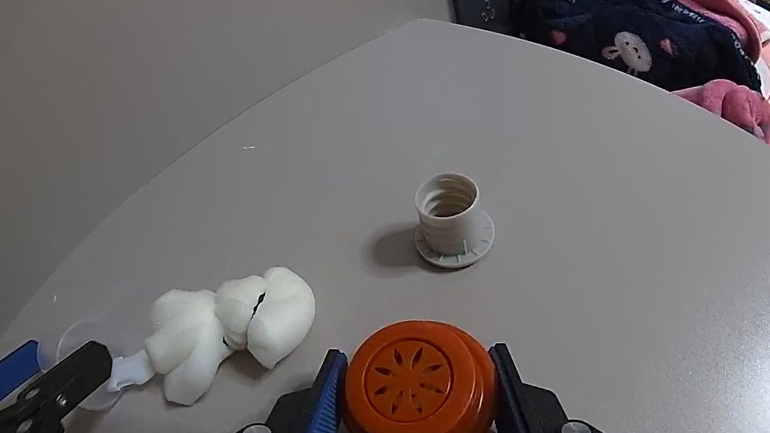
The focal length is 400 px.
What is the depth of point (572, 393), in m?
0.12
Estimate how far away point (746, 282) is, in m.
0.12
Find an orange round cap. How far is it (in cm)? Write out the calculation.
Pixel: (421, 379)
Opposite edges: (344, 391), (495, 401)
Span in the image = sqrt((495 - 344)^2 + (401 - 391)^2) = 151 px
True span ≈ 3.8 cm
Depth = focal length * true span / span in the image = 400 * 3.8 / 151 = 10.1 cm
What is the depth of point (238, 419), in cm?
13.2
